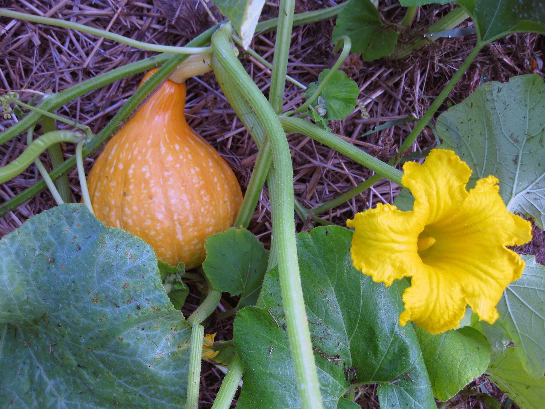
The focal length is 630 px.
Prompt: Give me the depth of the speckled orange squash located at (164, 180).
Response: Close to 0.619 metres.

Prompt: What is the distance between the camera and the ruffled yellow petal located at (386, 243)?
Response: It's roughly 0.473 metres from the lens.

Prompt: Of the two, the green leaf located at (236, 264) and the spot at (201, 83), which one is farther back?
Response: It's the spot at (201, 83).

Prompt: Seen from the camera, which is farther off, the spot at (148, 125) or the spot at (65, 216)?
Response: I think the spot at (148, 125).

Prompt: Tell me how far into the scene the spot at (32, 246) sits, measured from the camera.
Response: Its depth is about 0.543 metres.

